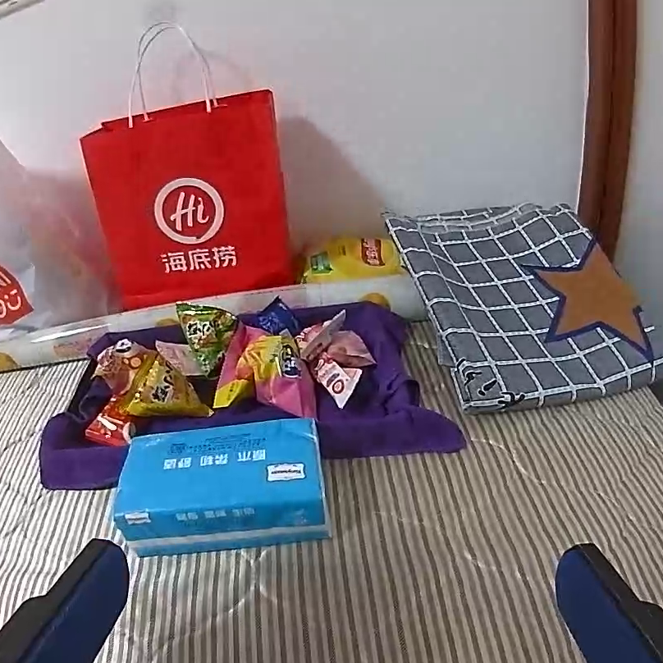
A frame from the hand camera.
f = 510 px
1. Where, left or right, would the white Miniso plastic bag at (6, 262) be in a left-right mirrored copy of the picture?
right
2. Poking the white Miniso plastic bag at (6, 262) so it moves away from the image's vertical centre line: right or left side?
right
